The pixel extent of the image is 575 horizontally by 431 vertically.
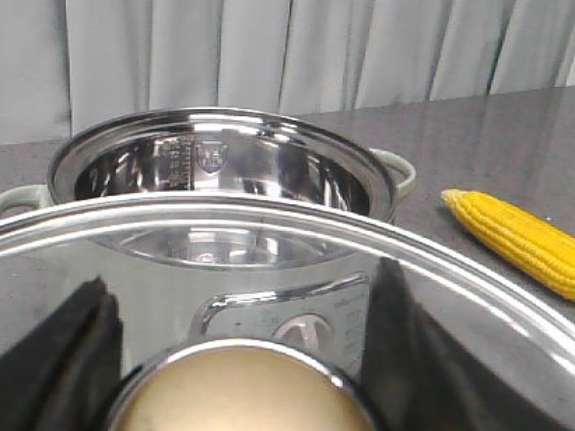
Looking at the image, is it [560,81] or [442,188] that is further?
[560,81]

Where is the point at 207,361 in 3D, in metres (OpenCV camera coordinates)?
(-0.012, 0.022, 0.103)

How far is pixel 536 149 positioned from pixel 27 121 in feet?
2.123

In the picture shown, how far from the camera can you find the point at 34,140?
2.604 ft

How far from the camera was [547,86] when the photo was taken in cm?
118.2

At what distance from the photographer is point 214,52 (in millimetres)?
865

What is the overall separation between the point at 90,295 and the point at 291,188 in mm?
454

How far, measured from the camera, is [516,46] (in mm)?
1096

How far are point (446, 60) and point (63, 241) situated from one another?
0.940 m

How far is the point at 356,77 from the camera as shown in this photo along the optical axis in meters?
0.985

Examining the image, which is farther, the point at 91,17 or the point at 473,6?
the point at 473,6

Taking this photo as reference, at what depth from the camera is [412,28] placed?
38.51 inches

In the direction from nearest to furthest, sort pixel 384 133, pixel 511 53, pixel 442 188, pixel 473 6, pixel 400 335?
pixel 400 335
pixel 442 188
pixel 384 133
pixel 473 6
pixel 511 53

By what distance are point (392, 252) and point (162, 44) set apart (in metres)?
0.678

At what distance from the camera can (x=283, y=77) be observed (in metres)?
0.924

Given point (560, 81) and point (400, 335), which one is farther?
point (560, 81)

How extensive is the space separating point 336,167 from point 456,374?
440 mm

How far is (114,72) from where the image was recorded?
795 millimetres

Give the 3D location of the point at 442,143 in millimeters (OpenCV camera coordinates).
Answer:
(204, -95, 910)

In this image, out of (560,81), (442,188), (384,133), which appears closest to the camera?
(442,188)

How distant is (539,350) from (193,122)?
0.424 meters

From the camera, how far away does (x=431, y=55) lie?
1.027 meters

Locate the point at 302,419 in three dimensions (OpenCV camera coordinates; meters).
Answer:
(0.002, 0.028, 0.098)
